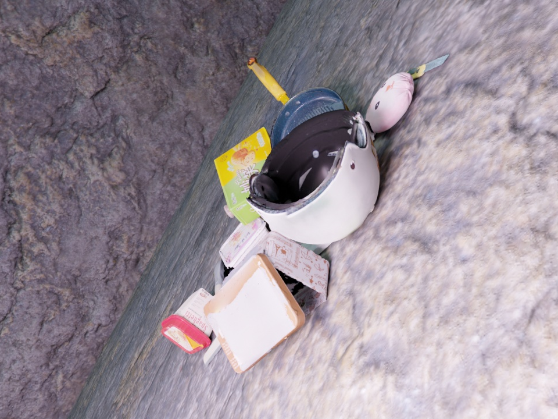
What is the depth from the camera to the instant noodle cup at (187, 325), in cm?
130.6
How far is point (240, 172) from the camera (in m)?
1.250
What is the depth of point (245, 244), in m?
1.253
